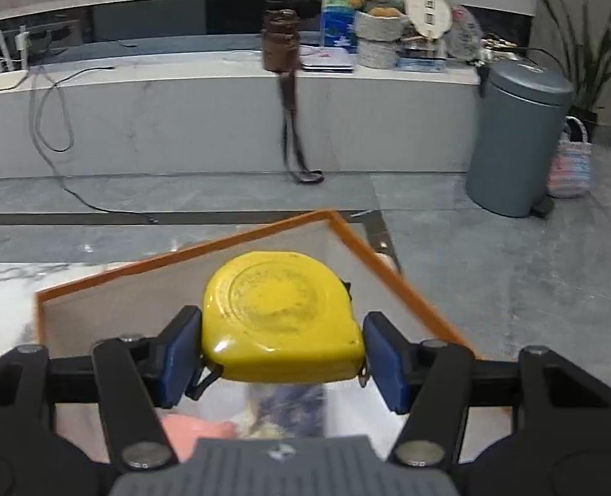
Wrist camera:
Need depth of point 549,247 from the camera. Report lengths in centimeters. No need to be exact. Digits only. 113
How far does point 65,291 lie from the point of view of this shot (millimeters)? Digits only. 257
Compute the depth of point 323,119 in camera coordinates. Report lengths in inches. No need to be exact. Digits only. 50
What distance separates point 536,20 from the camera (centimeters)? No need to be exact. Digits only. 133
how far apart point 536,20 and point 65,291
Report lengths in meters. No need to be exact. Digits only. 1.64
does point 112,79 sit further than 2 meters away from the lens No
